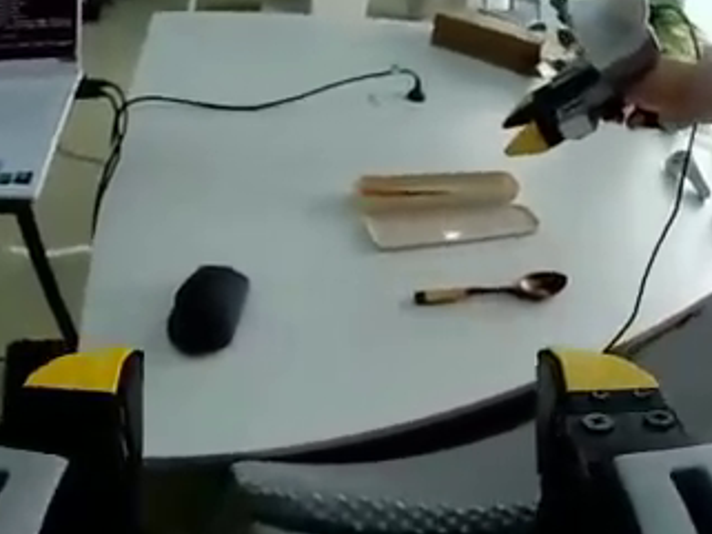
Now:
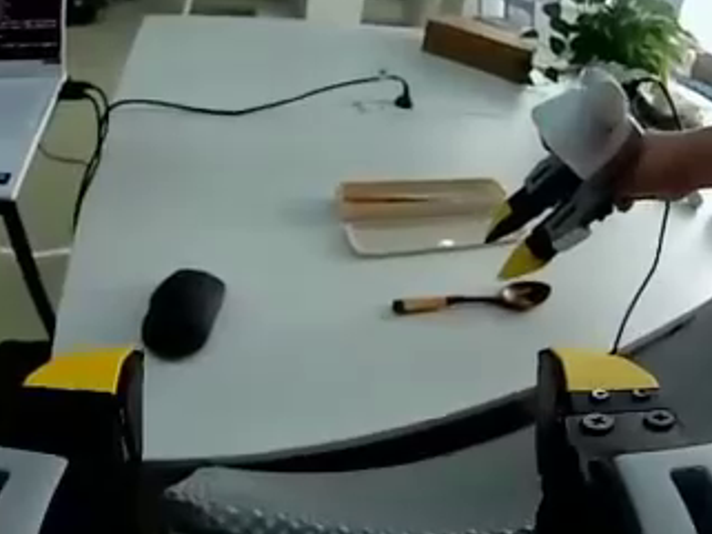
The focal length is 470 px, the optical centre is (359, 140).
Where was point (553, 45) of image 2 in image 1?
[561, 37]
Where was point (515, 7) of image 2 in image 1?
[521, 0]
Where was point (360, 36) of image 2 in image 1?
[370, 30]
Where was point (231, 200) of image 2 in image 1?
[250, 195]
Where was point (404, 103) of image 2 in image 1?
[417, 96]
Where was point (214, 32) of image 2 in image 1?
[226, 27]
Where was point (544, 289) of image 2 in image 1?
[560, 279]
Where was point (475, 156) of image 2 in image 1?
[488, 149]
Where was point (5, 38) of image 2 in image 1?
[19, 37]
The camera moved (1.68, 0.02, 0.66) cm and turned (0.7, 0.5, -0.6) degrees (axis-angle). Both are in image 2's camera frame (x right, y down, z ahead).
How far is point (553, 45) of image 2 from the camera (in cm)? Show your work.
In image 1: (561, 37)
Lens distortion: too large to triangulate
Depth ≈ 113.4 cm
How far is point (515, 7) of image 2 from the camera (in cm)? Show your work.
In image 1: (521, 0)
Lens distortion: too large to triangulate
Depth ≈ 307.8 cm
